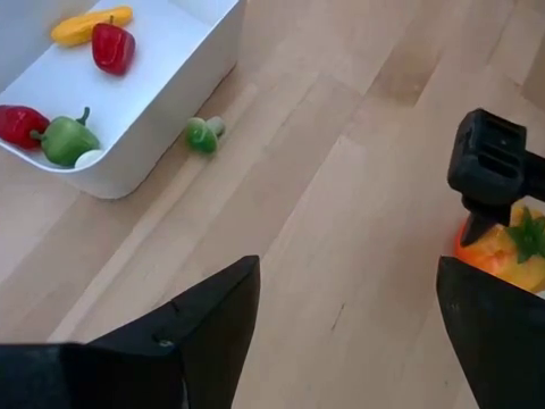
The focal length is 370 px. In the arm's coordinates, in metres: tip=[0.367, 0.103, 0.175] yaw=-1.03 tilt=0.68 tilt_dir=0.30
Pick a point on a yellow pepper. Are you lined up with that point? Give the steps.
Yellow pepper: pixel (73, 30)
Where the gripper would land if it went straight down: (284, 306)
Error right in the image ≈ -0.177 m
Error up in the image ≈ 0.207 m
Image right, in the arm's axes = (cos(yaw), sin(yaw)) = (cos(-1.03), sin(-1.03)) = (0.515, -0.857)
Image up, in the arm's axes = (-sin(yaw), cos(yaw)) = (0.857, 0.515)
Move = error right · image right + error up · image up = -0.177 · (0.515, -0.857) + 0.207 · (0.857, 0.515) = (0.086, 0.258) m
Target = tip + move = (0.367, 0.103) + (0.086, 0.258) = (0.453, 0.361) m
Length of the move = √(0.086² + 0.258²) = 0.272 m
Lined up (within 0.02 m)? 0.272 ≥ 0.02, so no
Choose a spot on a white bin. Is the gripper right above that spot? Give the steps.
White bin: pixel (13, 69)
Where the gripper would land if it went straight down: (284, 306)
Error right in the image ≈ -0.215 m
Error up in the image ≈ 0.170 m
Image right, in the arm's axes = (cos(yaw), sin(yaw)) = (cos(-1.03), sin(-1.03)) = (0.515, -0.857)
Image up, in the arm's axes = (-sin(yaw), cos(yaw)) = (0.857, 0.515)
Move = error right · image right + error up · image up = -0.215 · (0.515, -0.857) + 0.170 · (0.857, 0.515) = (0.035, 0.272) m
Target = tip + move = (0.367, 0.103) + (0.035, 0.272) = (0.402, 0.375) m
Length of the move = √(0.035² + 0.272²) = 0.274 m
Lined up (within 0.02 m)? 0.274 ≥ 0.02, so no
